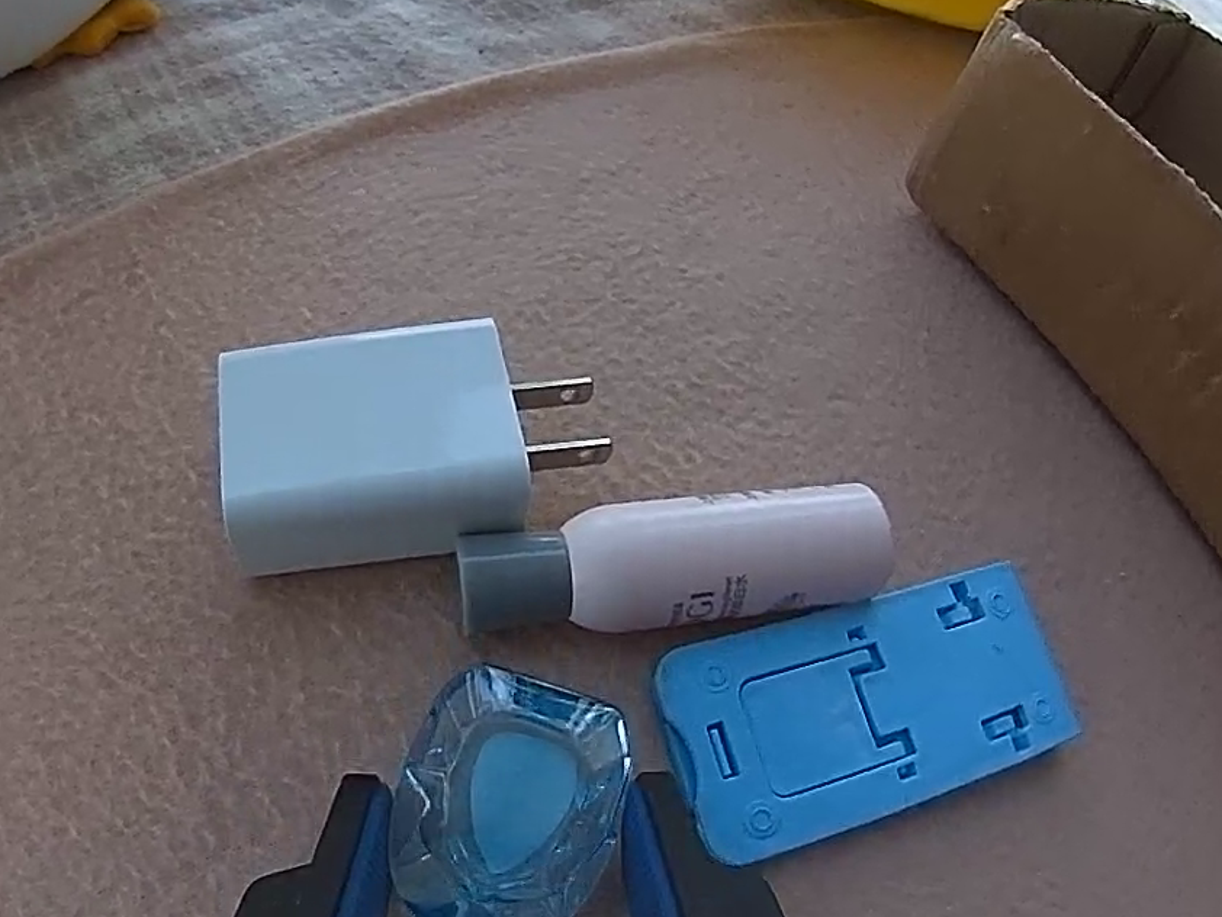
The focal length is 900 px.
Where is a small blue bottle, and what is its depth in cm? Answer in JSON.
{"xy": [513, 779], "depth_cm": 11.5}
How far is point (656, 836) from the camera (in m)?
0.10
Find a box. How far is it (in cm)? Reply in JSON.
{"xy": [1182, 235], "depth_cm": 13.4}
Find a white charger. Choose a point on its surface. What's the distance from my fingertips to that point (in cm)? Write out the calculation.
Where the fingertips would meet: at (506, 802), depth ≈ 13.1 cm
White charger: at (367, 446), depth ≈ 12.9 cm
Forward = object depth - fingertip depth = 12.9 - 13.1 = -0.2 cm
Right of the fingertips ≈ -2.0 cm
Down from the fingertips ≈ -5.3 cm
Distance = sqrt(forward^2 + right^2 + down^2) = sqrt((-0.2)^2 + (-2.0)^2 + (-5.3)^2) = 5.7 cm
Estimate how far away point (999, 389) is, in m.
0.18
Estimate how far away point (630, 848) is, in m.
0.11
